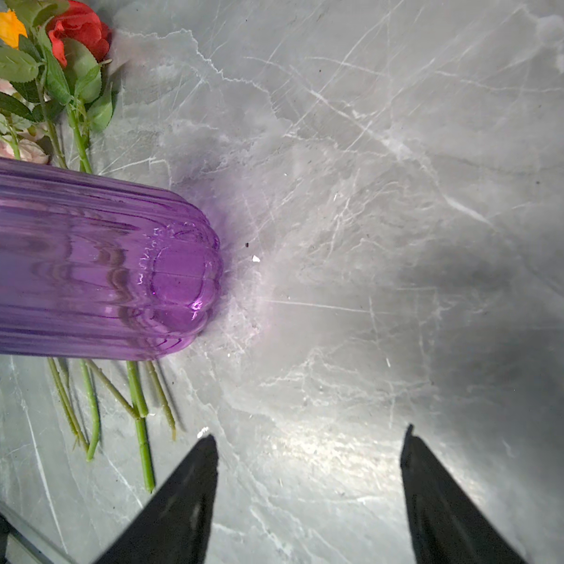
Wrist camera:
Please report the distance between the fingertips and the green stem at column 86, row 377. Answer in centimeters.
27.8 centimeters
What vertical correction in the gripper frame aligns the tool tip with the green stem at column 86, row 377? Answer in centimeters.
down by 12.1 centimeters
